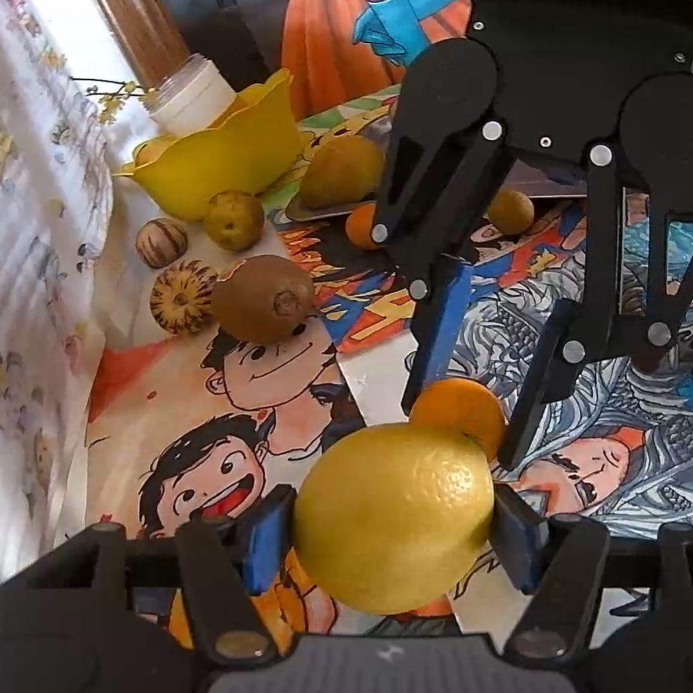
Operator: If a zoomed-in crop is centered on the lemon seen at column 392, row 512 and I want it on the brown kiwi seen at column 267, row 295 instead, which way do I slide the crop, left or right?
Robot: left
Operator: Told to pick the object farther left in the photo, which should the robot choose: the lemon or the brown kiwi?
Robot: the brown kiwi
